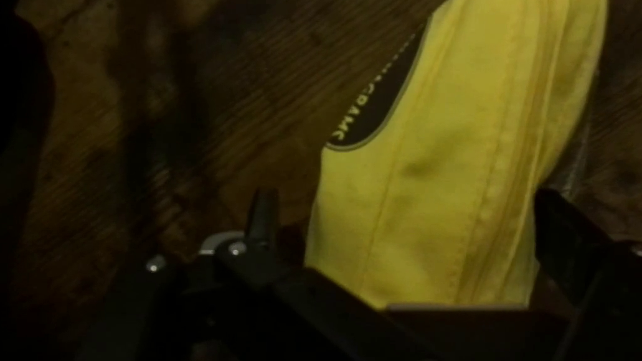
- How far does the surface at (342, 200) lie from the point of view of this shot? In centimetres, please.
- 15.1 centimetres
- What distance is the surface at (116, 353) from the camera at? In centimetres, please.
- 8.1 centimetres
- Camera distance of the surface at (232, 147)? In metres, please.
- 0.180 metres
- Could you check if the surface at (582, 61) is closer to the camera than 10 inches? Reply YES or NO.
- YES
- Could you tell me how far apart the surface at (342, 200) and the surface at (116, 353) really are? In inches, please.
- 3.4 inches
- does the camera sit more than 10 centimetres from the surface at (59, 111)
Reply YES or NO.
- YES
